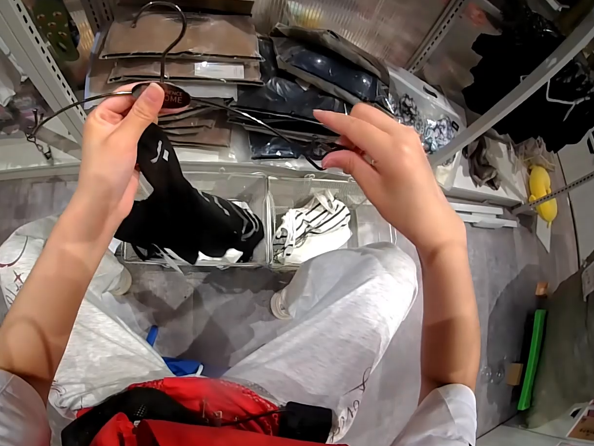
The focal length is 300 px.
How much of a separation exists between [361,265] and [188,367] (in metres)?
0.37

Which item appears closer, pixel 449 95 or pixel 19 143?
pixel 19 143

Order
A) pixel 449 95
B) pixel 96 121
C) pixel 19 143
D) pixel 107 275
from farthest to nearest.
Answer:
pixel 449 95 → pixel 19 143 → pixel 107 275 → pixel 96 121

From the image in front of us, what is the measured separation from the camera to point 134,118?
0.592ft

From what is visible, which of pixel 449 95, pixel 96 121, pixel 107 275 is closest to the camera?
pixel 96 121

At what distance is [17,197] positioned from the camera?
2.148 feet

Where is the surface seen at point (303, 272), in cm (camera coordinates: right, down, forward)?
(1.4, 9.7, 59.6)

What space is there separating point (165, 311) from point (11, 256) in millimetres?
516

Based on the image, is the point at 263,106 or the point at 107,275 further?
the point at 263,106

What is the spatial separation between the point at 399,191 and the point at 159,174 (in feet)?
0.69

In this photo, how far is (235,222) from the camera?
1.217 ft

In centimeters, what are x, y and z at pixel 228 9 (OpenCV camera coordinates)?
(-12.0, -49.4, 55.4)

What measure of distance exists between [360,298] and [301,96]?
441mm

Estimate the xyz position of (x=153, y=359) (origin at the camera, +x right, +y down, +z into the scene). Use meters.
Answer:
(-0.228, 0.231, 0.424)

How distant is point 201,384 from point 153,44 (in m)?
0.60

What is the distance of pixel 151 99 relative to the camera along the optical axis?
0.591 ft

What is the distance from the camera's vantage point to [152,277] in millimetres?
752

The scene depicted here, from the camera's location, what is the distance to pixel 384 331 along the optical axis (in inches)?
15.54

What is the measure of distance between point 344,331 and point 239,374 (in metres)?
0.19

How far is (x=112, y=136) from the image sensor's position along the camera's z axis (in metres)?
0.18

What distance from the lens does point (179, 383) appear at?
362 millimetres

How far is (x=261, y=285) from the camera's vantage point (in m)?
0.83

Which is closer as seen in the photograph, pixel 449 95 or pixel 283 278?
pixel 283 278
